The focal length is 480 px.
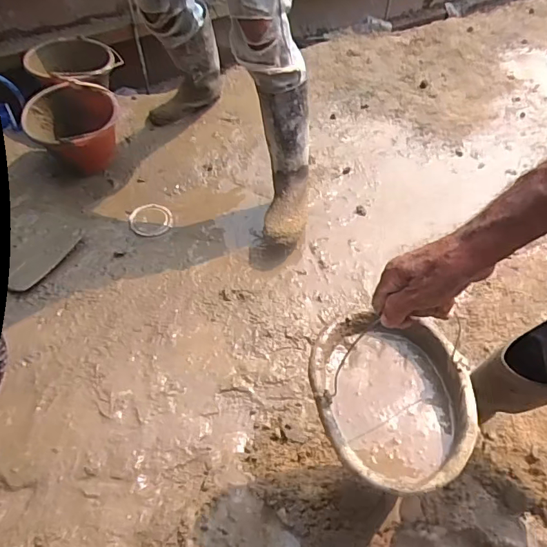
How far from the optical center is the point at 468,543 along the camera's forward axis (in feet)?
2.331

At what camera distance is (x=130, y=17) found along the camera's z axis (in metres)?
1.567

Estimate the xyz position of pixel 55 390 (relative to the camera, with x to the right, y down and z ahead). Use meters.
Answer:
(-0.452, 0.242, 0.997)

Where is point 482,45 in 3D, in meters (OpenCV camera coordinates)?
(0.840, -0.915, 1.932)

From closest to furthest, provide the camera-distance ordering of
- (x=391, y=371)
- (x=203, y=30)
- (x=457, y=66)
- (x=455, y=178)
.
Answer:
(x=391, y=371) < (x=203, y=30) < (x=455, y=178) < (x=457, y=66)

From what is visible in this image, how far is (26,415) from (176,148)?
33.96 inches

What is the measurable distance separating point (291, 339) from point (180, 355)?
0.248 m

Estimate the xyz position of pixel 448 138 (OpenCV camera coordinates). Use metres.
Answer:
(0.559, -0.431, 1.538)

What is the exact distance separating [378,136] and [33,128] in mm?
1016

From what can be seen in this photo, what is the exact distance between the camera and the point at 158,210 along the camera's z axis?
130.7 cm

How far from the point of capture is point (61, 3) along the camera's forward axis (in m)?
1.488

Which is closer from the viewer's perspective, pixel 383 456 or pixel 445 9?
pixel 383 456

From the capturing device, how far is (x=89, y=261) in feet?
3.916

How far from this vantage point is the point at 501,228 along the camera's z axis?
1.322ft

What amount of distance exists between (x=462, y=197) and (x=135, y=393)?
1.036 meters

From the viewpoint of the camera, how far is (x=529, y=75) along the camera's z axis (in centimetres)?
181.7

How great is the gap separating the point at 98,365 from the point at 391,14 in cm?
188.5

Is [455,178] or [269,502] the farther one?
[455,178]

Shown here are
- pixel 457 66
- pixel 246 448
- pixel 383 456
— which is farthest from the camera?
pixel 457 66

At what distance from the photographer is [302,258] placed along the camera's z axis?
1233mm

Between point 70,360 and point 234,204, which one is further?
point 234,204

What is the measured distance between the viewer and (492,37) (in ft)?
6.414

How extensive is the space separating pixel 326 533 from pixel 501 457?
0.340 metres
